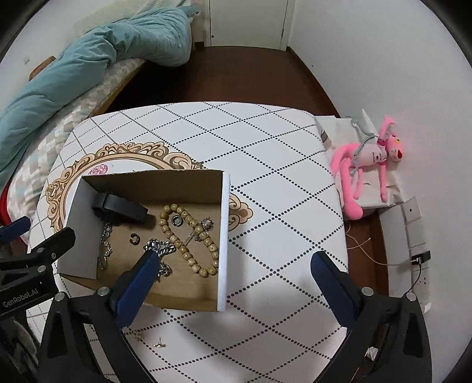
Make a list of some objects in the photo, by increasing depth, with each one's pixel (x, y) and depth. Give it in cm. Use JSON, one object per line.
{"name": "cardboard box", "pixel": [203, 193], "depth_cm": 19.5}
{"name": "ring", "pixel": [135, 239], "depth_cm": 19.7}
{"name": "ring", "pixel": [177, 220], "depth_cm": 21.0}
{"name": "pink panther plush toy", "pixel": [348, 158], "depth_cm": 56.0}

